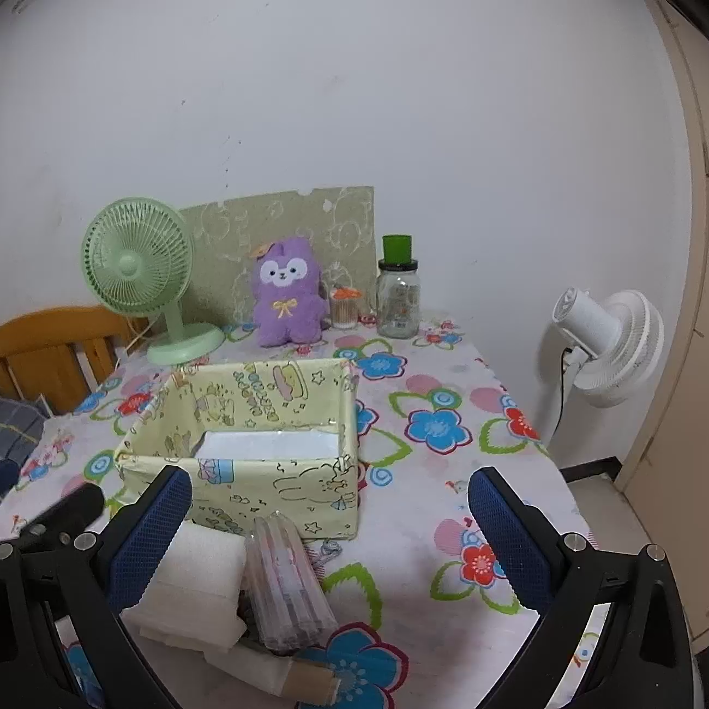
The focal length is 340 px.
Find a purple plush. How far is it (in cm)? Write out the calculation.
Location: (286, 295)
Endpoints: (254, 294), (319, 288)
Apparent span = √((319 - 254)² + (294 - 288)²) = 65 px
Actual span ≈ 12.5 cm
Depth = focal length · actual span / apparent span = 340 · 12.5 / 65 = 65.4 cm
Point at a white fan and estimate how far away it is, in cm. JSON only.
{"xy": [605, 349], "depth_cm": 54.8}
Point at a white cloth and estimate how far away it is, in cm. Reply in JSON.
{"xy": [196, 578], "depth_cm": 17.0}
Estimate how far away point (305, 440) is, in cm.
37.0
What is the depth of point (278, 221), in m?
0.65
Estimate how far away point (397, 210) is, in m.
0.63
